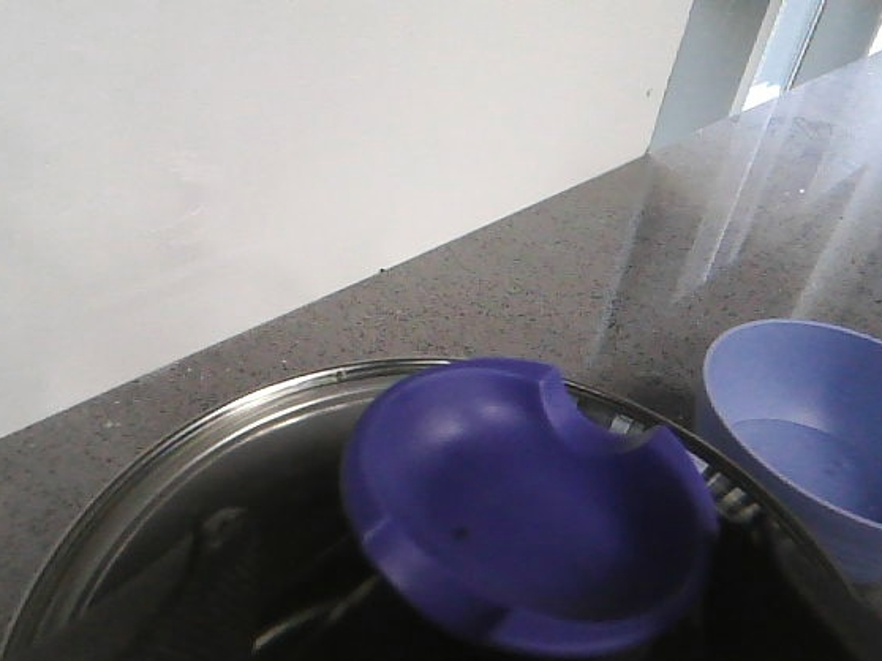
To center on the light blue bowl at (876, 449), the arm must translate right.
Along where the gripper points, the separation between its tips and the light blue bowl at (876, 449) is 10.8 in.
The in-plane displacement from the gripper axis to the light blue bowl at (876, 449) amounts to 8.3 in to the right and 5.0 in down.
